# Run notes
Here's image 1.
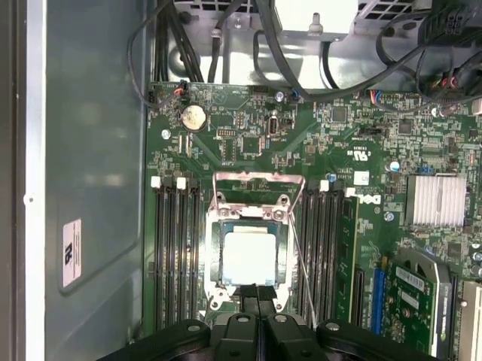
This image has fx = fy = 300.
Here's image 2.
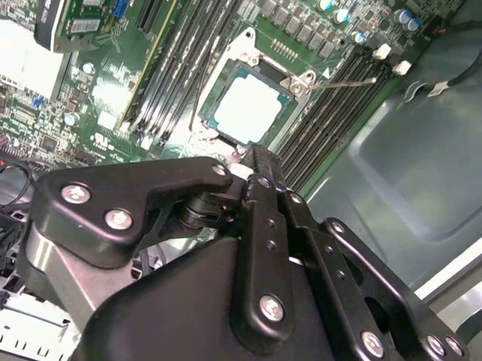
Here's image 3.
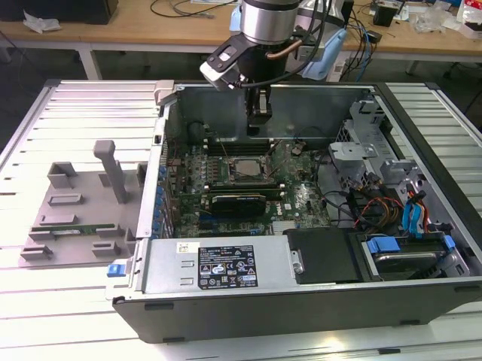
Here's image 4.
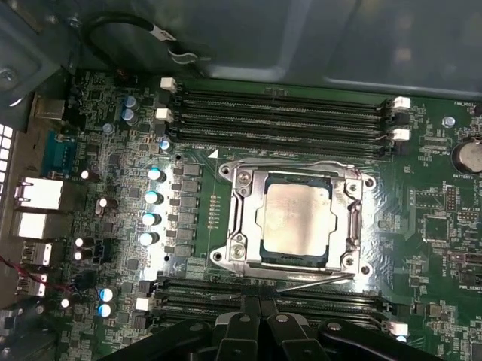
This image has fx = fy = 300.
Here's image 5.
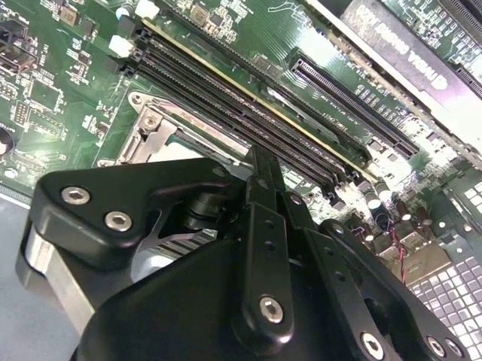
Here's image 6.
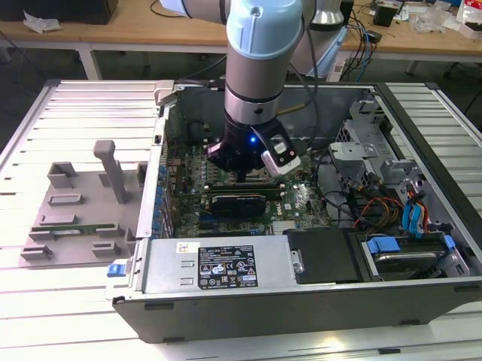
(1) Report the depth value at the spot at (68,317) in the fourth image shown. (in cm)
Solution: 19.0
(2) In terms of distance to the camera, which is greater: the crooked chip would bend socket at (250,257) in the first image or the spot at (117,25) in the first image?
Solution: crooked chip would bend socket at (250,257) in the first image
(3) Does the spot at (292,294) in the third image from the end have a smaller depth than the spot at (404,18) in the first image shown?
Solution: yes
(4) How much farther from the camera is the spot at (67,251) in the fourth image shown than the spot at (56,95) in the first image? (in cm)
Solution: 6.6
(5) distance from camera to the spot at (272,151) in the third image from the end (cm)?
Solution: 20.1
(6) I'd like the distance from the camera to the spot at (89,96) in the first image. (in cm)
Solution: 15.9
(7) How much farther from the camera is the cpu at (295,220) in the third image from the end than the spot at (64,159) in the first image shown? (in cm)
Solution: 5.1
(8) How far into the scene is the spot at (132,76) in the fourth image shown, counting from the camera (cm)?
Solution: 21.0
